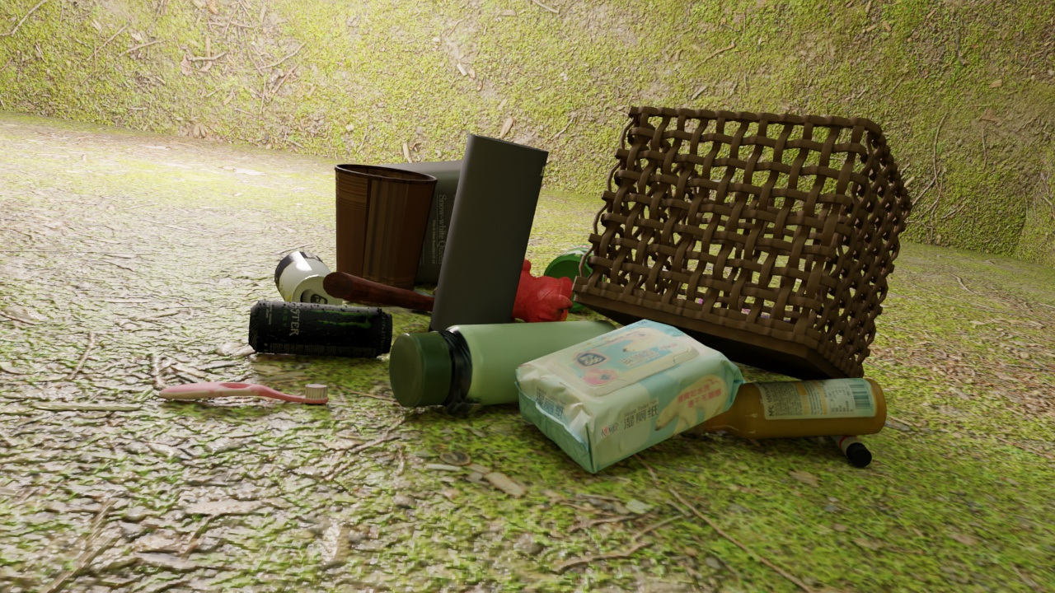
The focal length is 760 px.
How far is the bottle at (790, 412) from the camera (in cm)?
70.8
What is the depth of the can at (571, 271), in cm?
114.4
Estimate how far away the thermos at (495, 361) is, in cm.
71.5
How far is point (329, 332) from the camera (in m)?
0.73
